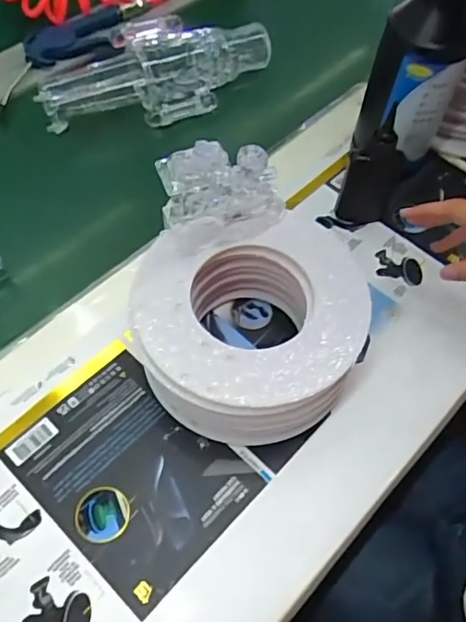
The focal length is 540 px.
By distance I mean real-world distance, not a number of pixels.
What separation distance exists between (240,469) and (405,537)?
24.1cm

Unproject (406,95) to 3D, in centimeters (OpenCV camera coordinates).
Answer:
(17.0, -21.1, 52.9)

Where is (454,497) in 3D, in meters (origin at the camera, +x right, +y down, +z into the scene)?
(0.246, 0.207, 0.582)

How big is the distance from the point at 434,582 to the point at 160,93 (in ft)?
2.13

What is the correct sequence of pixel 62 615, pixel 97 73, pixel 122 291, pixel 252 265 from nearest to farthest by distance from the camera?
1. pixel 62 615
2. pixel 252 265
3. pixel 122 291
4. pixel 97 73

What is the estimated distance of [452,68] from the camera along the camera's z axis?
1.677ft

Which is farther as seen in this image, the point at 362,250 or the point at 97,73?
the point at 97,73

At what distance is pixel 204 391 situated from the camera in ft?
1.31

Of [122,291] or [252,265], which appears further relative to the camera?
[122,291]

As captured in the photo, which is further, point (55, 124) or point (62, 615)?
point (55, 124)

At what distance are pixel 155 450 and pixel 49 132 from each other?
1.398 feet

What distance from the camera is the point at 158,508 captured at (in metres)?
0.44

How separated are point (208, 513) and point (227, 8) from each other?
746mm

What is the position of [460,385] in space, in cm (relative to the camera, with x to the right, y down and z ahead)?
(22.2, 7.3, 51.4)

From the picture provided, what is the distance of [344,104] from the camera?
68.9cm

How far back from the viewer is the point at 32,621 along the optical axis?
39.5cm

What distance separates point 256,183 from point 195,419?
0.675 ft

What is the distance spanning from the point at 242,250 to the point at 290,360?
0.381 feet

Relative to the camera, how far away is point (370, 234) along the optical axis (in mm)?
592

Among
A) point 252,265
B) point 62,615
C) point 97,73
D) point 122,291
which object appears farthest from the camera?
point 97,73

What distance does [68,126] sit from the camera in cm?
66.9

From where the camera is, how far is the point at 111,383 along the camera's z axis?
1.616 feet

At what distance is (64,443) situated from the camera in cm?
46.2
